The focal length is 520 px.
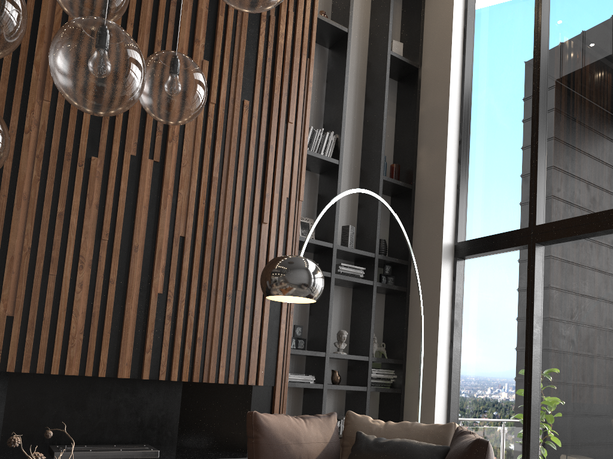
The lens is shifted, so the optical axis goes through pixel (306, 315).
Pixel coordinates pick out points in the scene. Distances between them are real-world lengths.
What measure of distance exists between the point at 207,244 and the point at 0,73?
172cm

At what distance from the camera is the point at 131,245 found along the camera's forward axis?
3.77m

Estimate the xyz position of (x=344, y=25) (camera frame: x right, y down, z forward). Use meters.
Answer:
(0.38, -2.88, 5.22)

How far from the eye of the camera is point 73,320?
3.52 metres

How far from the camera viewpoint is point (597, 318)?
401cm

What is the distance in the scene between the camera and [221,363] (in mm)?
4081

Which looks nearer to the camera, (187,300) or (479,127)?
(187,300)

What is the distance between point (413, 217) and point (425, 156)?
0.65 m

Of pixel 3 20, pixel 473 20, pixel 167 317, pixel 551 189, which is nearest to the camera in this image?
pixel 3 20

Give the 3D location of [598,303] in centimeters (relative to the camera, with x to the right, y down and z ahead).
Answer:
(224, -9, 402)

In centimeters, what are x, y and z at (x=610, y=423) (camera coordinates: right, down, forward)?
(222, 80, 383)

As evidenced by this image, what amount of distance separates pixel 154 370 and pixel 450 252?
3.03 m

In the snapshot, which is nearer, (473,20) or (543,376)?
(543,376)

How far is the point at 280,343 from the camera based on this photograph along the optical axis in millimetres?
4367

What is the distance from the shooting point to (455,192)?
5237 mm

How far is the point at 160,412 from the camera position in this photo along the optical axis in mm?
4265

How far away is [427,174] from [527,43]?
145cm

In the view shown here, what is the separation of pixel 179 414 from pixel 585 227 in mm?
3567

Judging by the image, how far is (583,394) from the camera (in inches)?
158

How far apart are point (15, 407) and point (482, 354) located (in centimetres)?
389

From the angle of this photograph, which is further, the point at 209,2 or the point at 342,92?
the point at 342,92

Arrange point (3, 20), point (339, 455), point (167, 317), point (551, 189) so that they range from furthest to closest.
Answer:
1. point (551, 189)
2. point (167, 317)
3. point (339, 455)
4. point (3, 20)

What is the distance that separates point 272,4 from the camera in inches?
50.9
